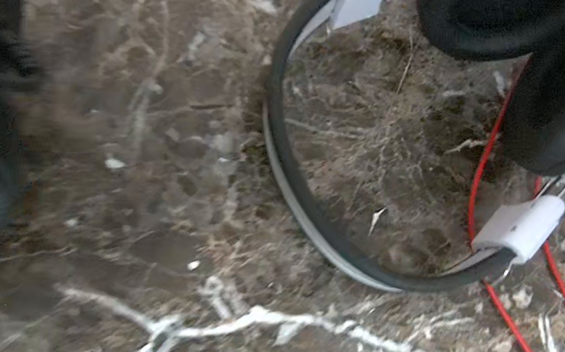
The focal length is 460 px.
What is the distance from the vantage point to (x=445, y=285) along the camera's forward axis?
21.4 cm

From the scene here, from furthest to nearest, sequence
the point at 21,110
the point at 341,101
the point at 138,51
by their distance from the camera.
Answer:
the point at 341,101
the point at 138,51
the point at 21,110

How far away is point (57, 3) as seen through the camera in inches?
9.49

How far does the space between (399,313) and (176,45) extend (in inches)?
6.94

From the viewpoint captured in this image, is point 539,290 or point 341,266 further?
point 539,290

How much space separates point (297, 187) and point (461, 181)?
125 mm

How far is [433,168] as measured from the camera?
277mm

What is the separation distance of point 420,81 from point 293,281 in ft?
0.477

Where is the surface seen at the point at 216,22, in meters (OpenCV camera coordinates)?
(-0.033, -0.074, 0.261)

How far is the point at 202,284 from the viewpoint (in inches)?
8.78

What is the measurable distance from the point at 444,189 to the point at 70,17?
0.702ft

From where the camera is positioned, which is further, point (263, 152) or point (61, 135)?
point (263, 152)

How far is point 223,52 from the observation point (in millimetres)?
258

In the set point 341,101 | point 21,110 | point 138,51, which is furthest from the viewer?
point 341,101

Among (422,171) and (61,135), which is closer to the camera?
(61,135)

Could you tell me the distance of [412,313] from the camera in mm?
248

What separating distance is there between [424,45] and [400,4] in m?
0.028

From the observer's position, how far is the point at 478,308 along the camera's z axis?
10.26 inches

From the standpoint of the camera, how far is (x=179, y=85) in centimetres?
24.7

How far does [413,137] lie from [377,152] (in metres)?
0.028

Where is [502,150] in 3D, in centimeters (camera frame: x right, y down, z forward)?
(14.6, -1.6, 29.6)

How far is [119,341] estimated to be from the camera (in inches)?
8.16

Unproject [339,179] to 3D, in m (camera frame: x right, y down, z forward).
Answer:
(0.032, 0.003, 0.257)
